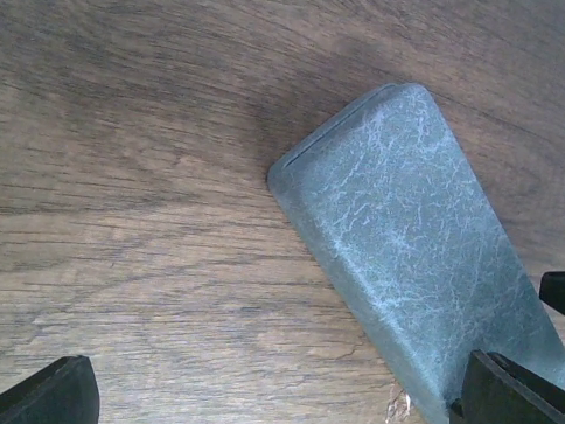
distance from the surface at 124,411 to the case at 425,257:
12.2 centimetres
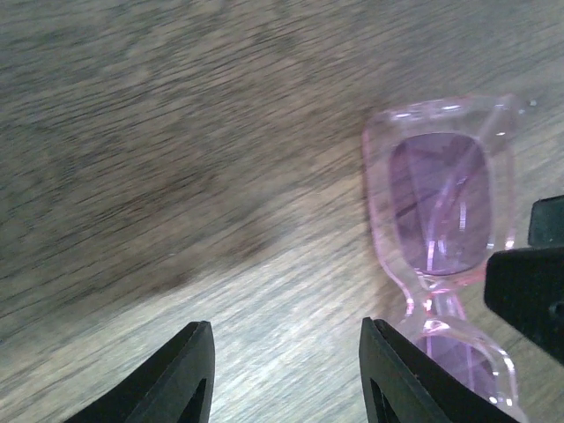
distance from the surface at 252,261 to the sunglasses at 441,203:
8.4 centimetres
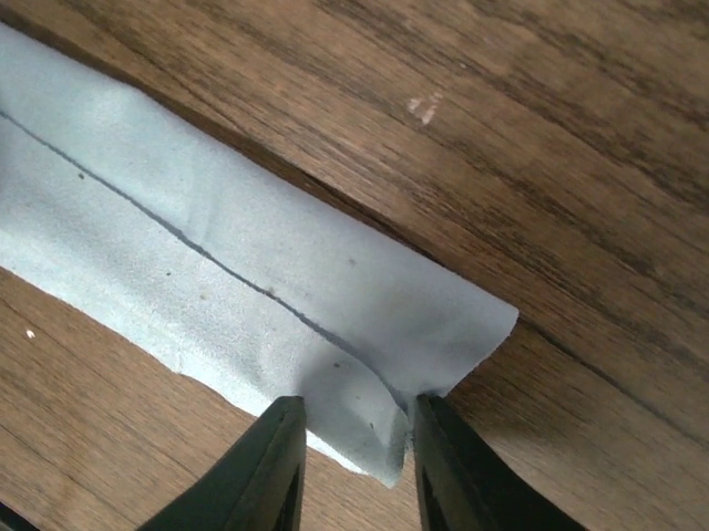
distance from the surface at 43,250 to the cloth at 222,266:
5.0 centimetres
